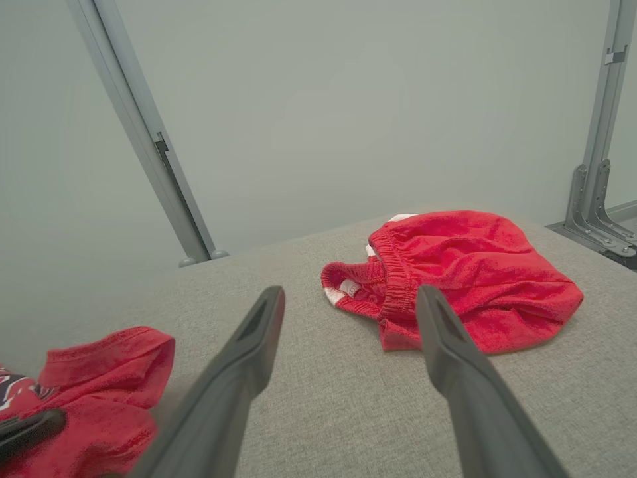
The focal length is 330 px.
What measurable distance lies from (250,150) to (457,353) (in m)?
0.69

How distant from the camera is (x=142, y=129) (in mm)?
672

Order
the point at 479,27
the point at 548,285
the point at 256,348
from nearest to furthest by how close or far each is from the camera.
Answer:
1. the point at 256,348
2. the point at 548,285
3. the point at 479,27

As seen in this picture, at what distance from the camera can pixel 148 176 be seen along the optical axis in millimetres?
703

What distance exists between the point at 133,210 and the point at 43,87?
0.831ft

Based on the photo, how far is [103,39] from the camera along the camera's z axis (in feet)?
1.99

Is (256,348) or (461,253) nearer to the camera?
(256,348)

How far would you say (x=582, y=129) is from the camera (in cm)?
80.2

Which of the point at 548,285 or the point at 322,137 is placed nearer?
the point at 548,285

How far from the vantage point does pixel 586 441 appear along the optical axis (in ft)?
0.49

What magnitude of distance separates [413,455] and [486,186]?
2.648 ft

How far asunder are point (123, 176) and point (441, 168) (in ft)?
2.29

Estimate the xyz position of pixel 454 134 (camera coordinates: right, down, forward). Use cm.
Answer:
(31.7, -24.5, 75.9)

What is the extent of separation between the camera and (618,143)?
2.637ft

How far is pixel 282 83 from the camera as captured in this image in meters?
0.67

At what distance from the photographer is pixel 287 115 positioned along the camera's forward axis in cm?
69.3

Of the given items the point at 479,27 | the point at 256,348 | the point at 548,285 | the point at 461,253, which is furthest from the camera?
the point at 479,27

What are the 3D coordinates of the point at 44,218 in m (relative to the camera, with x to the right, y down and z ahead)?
(-0.558, -0.040, 0.698)

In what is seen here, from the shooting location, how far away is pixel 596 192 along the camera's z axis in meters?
0.85

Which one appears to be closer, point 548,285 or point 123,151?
point 548,285

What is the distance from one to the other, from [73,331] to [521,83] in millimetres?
932

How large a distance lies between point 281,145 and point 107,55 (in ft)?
1.09

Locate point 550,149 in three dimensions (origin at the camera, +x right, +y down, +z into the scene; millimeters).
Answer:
(597, -234, 811)
